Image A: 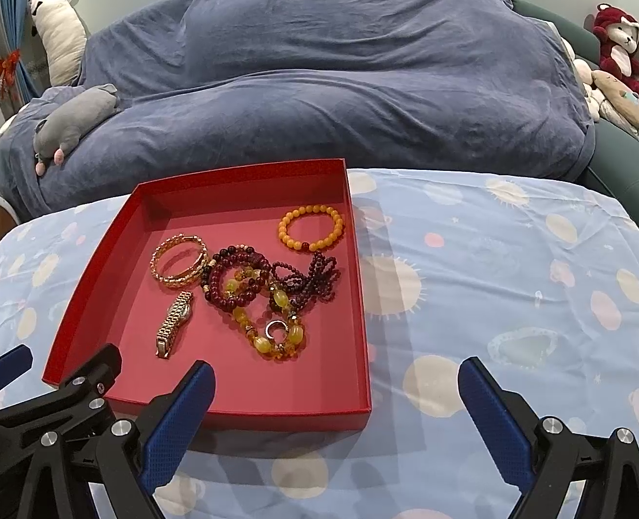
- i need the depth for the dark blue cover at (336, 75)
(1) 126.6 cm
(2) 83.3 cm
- (2)
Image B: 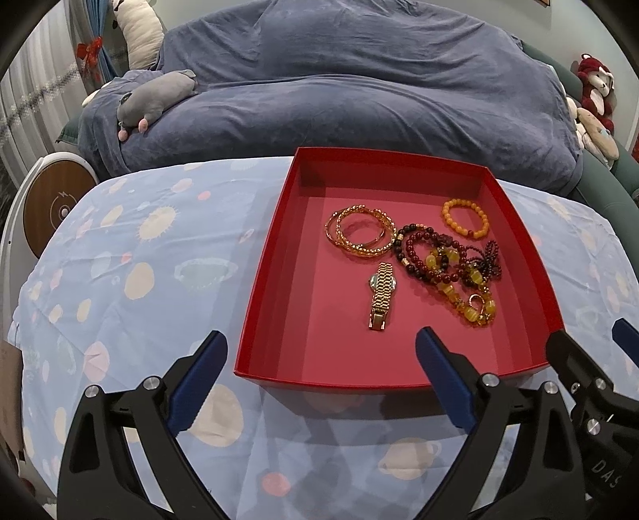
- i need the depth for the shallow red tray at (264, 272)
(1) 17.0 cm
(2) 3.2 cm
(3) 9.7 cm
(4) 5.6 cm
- (1)
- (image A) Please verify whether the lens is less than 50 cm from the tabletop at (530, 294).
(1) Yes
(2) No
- (1)
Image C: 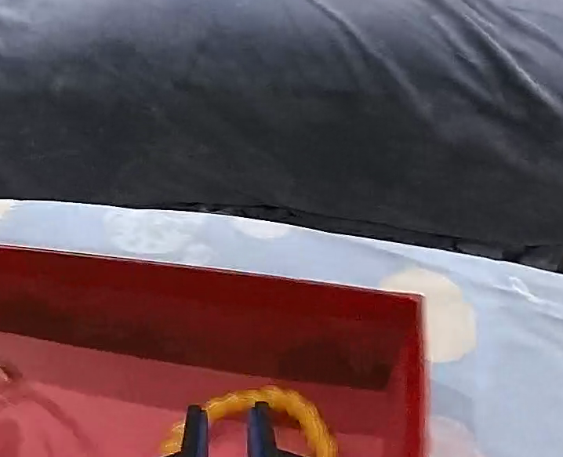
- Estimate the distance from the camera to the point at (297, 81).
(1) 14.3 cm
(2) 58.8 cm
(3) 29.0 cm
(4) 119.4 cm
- (2)
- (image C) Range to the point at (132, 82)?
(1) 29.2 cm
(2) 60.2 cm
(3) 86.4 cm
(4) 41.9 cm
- (2)
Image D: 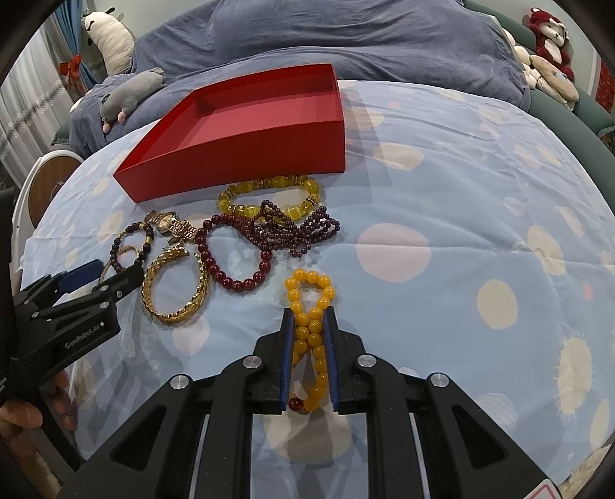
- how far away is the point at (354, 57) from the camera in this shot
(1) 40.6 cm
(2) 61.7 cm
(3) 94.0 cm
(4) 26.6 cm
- (2)
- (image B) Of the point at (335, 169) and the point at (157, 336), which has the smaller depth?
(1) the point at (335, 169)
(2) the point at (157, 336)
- (2)
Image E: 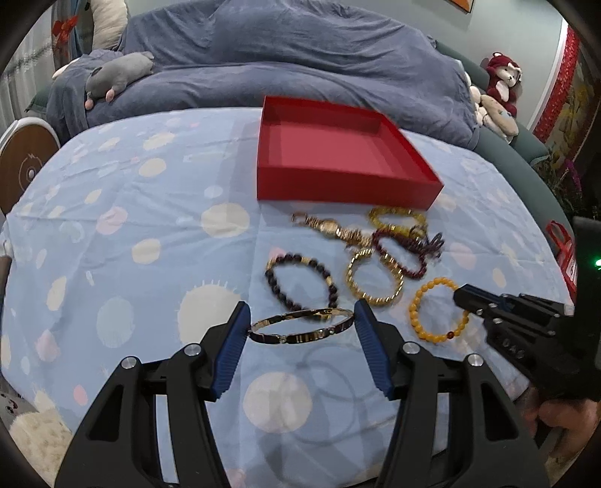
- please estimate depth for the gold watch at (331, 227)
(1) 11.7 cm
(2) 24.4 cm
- (2)
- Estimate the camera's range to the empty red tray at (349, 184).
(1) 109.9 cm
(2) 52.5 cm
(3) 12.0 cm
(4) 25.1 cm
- (4)
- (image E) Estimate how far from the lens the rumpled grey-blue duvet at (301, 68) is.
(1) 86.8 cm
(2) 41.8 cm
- (1)
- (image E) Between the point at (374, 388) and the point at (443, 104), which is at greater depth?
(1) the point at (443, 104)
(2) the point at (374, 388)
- (1)
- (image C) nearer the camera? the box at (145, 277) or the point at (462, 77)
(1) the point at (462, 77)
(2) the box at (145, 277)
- (2)
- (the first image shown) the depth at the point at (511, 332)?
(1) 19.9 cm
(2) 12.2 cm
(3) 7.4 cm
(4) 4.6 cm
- (1)
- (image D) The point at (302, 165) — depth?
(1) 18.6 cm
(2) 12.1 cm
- (1)
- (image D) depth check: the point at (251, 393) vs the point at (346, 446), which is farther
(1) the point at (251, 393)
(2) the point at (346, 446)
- (2)
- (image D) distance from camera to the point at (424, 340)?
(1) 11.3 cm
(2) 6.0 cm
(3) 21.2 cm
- (1)
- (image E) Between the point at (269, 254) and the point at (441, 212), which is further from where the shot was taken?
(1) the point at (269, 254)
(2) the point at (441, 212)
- (2)
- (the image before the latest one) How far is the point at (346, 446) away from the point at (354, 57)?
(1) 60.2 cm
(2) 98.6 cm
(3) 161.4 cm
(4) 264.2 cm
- (2)
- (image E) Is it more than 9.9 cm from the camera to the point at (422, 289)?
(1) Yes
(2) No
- (1)
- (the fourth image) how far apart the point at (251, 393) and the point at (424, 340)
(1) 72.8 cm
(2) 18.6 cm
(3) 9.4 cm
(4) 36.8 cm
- (3)
